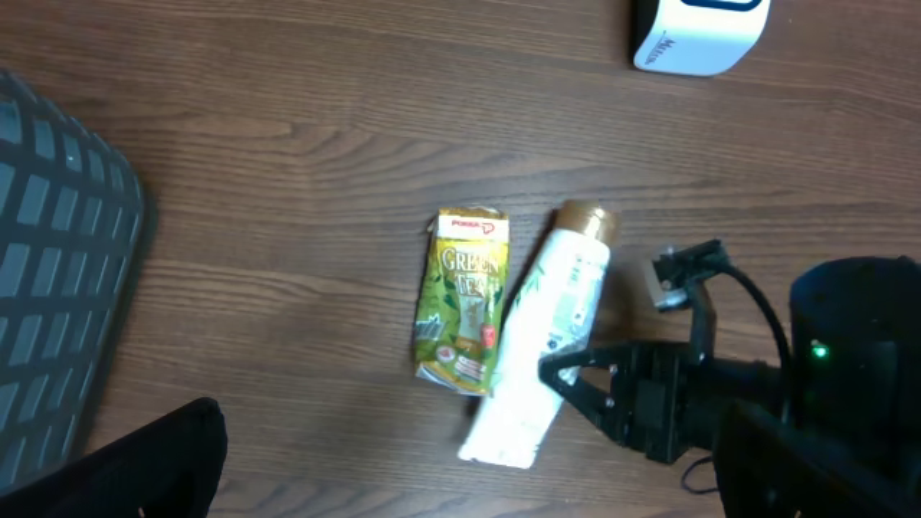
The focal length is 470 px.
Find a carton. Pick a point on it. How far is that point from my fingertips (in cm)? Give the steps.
Where the fingertips would meet: pixel (457, 426), depth: about 9.5 cm
Carton: pixel (464, 301), depth: about 33.9 cm
Forward = object depth - fingertip depth = 33.9 - 9.5 = 24.4 cm
Right of the fingertips: about 0.2 cm
Down from the fingertips: about -0.5 cm
Distance = sqrt(forward^2 + right^2 + down^2) = sqrt(24.4^2 + 0.2^2 + (-0.5)^2) = 24.4 cm
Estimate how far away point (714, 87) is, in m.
0.421
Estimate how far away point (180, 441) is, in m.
0.081
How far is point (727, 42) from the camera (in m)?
0.370
